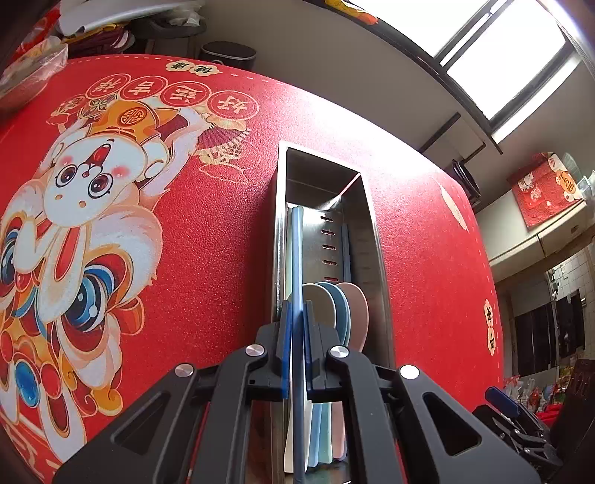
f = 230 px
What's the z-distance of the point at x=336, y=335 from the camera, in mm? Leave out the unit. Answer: 92
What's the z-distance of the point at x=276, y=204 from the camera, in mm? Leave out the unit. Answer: 160
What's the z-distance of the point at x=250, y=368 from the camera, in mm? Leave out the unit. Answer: 71
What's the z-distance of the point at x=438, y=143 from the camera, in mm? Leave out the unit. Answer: 1101
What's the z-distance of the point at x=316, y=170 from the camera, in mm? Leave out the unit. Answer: 221
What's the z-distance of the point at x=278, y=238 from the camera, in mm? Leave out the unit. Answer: 150
